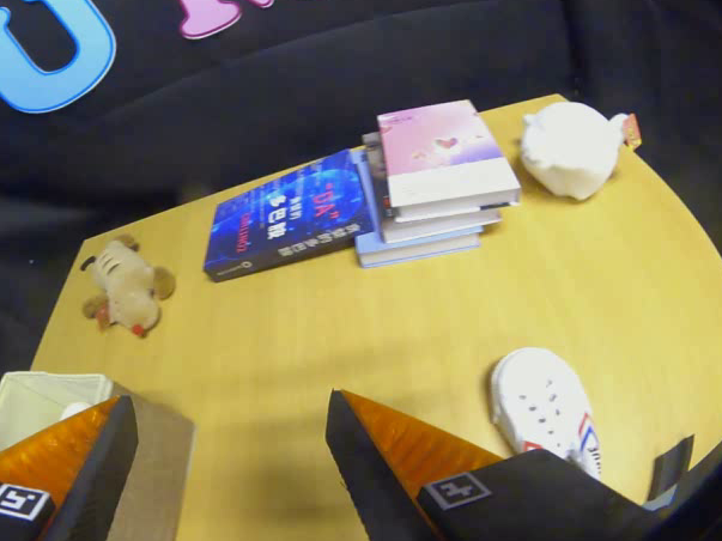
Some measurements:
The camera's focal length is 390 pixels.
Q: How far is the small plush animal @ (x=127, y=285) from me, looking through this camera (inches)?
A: 21.1 in
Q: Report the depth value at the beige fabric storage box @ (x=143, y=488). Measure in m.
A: 0.289 m
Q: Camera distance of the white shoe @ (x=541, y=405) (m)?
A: 0.325 m
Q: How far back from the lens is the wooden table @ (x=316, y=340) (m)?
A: 0.473 m
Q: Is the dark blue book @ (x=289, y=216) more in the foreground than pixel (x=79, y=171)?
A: yes
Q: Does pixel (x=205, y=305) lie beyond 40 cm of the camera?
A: yes
